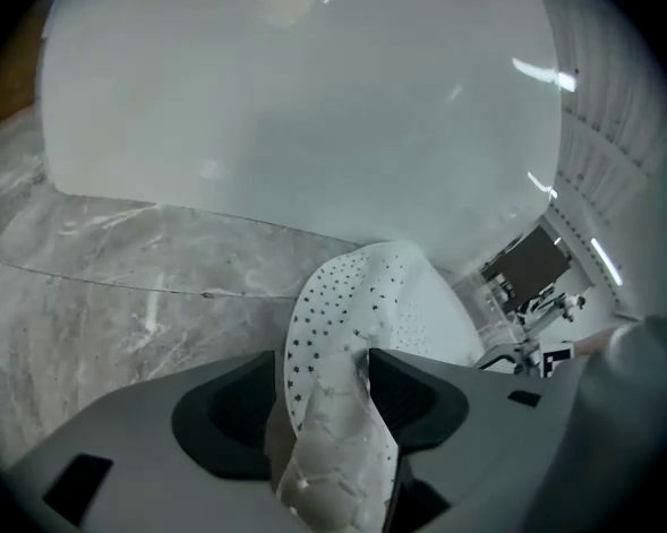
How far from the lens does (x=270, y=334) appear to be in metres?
0.14

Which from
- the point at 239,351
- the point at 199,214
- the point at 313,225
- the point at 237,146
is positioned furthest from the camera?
the point at 313,225

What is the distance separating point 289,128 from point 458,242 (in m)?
0.53

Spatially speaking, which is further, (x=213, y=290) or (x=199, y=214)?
(x=199, y=214)

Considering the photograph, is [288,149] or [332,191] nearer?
[288,149]

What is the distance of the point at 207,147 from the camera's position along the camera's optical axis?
0.413ft

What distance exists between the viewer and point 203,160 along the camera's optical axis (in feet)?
0.44

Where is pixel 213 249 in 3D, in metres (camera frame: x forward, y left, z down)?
(0.154, 0.124, -0.018)

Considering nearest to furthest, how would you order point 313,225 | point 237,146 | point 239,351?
point 239,351 → point 237,146 → point 313,225

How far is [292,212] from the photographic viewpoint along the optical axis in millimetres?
226

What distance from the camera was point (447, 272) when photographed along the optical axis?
61.1 centimetres

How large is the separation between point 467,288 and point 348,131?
795 mm

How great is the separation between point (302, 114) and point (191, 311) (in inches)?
8.12

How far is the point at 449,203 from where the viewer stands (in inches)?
11.96

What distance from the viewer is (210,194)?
16.4 centimetres

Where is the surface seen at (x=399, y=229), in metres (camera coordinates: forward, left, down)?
(0.329, -0.131, -0.075)

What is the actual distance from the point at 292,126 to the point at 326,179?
76 mm

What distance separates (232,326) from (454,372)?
0.482 feet

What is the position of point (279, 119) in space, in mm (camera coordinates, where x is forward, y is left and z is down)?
(132, 50, -144)

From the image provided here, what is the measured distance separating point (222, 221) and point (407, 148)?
9.99 inches

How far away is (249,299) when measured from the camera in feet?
0.48

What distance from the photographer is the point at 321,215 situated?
247 millimetres
